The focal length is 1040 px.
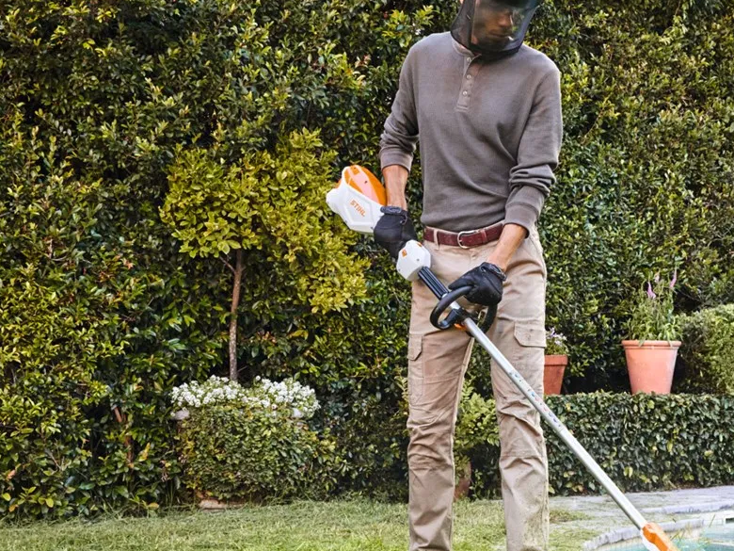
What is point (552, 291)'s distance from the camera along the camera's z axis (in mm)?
7514

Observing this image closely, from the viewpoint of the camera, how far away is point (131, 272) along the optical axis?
6070 millimetres

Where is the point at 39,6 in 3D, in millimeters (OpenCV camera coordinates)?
(-1618, -1347, 5677)

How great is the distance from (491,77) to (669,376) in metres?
4.15

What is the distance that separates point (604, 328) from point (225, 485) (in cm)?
323

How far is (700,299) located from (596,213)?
4.31 ft

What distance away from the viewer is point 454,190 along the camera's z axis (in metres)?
3.77

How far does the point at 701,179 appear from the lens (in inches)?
323

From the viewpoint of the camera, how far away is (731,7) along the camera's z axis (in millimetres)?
8404

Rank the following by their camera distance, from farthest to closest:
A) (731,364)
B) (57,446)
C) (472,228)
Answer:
1. (731,364)
2. (57,446)
3. (472,228)

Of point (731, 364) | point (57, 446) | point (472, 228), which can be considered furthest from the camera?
point (731, 364)

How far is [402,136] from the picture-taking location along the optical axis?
161 inches

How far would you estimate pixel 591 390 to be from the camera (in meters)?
8.16

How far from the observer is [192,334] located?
6.26 m

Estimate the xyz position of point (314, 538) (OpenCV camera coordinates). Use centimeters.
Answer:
(-23, 119, 473)

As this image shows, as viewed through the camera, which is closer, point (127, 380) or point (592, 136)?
point (127, 380)

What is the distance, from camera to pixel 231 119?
6.10m

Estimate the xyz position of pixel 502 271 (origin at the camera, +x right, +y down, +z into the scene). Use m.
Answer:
(0.47, -0.01, 3.54)

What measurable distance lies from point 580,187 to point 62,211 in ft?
12.1

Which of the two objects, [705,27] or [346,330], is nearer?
[346,330]

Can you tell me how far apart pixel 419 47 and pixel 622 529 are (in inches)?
111

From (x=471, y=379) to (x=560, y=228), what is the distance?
1.45 metres

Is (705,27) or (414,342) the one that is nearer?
(414,342)
